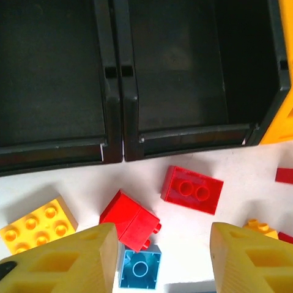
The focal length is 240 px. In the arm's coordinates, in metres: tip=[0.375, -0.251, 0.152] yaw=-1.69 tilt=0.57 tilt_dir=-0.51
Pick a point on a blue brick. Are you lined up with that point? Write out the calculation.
Blue brick: at (141, 268)
Spot straight below the gripper: (133, 199)
Error right in the picture ≈ 0.007 m
Error up in the picture ≈ -0.060 m
Picture right, in the arm's axes = (cos(yaw), sin(yaw)) = (cos(-1.69), sin(-1.69)) = (-0.119, -0.993)
Picture up, in the arm's axes = (-sin(yaw), cos(yaw)) = (0.993, -0.119)
Move = error right × picture right + error up × picture up = 0.007 × (-0.119, -0.993) + (-0.060) × (0.993, -0.119) = (-0.060, 0.000) m
Goal = tip + move = (0.375, -0.251) + (-0.060, 0.000) = (0.315, -0.251) m
Distance to move = √((-0.060)² + 0.000²) = 0.060 m
Lined up (within 0.02 m)? 0.060 ≥ 0.02, so no
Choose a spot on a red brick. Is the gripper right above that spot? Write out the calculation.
Red brick: at (191, 189)
Spot straight below the gripper: (133, 199)
Error right in the picture ≈ 0.052 m
Error up in the picture ≈ 0.005 m
Picture right, in the arm's axes = (cos(yaw), sin(yaw)) = (cos(-1.69), sin(-1.69)) = (-0.119, -0.993)
Picture up, in the arm's axes = (-sin(yaw), cos(yaw)) = (0.993, -0.119)
Move = error right × picture right + error up × picture up = 0.052 × (-0.119, -0.993) + 0.005 × (0.993, -0.119) = (-0.001, -0.052) m
Goal = tip + move = (0.375, -0.251) + (-0.001, -0.052) = (0.374, -0.303) m
Distance to move = √((-0.001)² + (-0.052)²) = 0.052 m
Lined up (within 0.02 m)? 0.052 ≥ 0.02, so no
